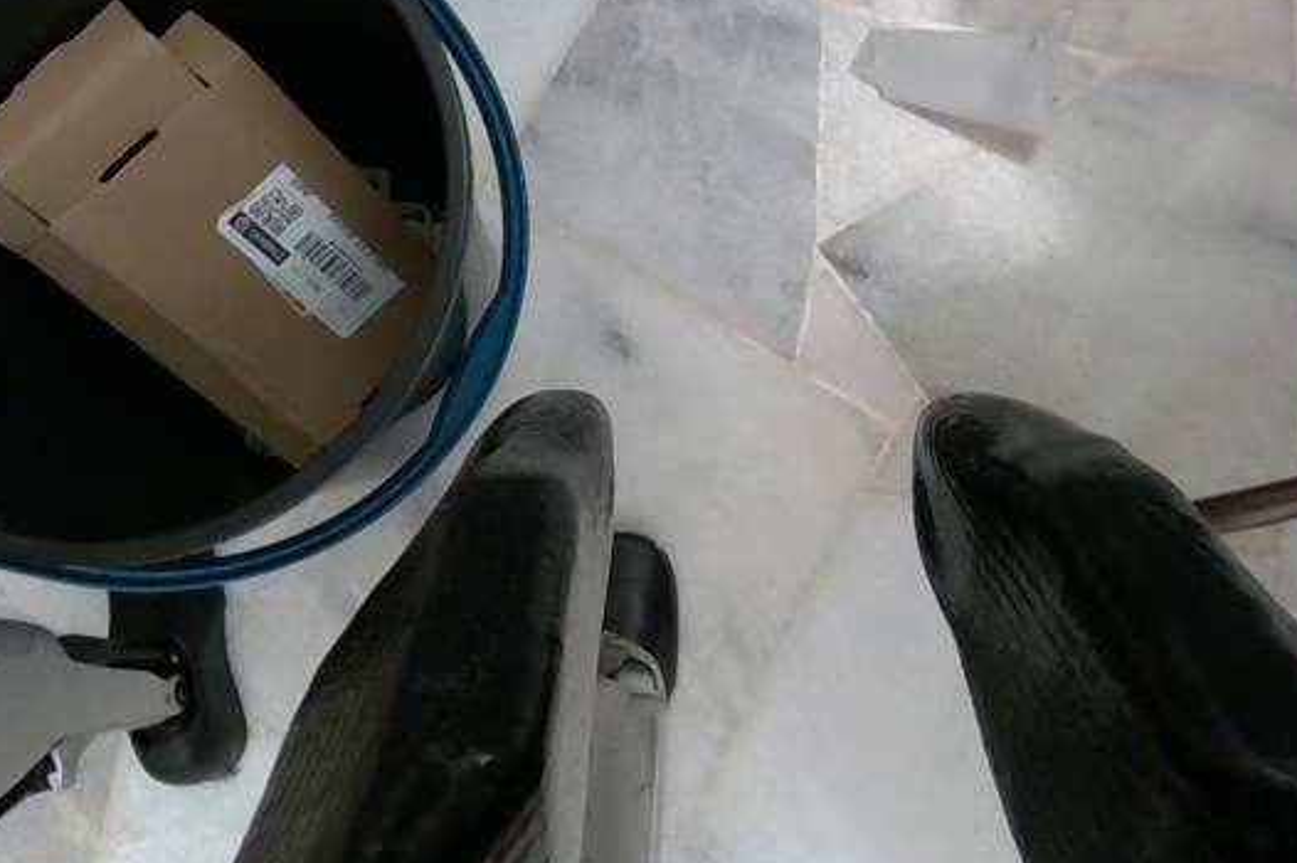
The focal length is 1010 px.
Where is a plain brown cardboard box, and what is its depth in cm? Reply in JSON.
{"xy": [112, 218], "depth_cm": 51.1}
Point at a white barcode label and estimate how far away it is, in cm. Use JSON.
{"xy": [282, 228], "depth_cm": 55.1}
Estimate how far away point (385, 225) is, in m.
0.579
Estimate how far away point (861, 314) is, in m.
0.665
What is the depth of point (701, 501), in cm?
65.4
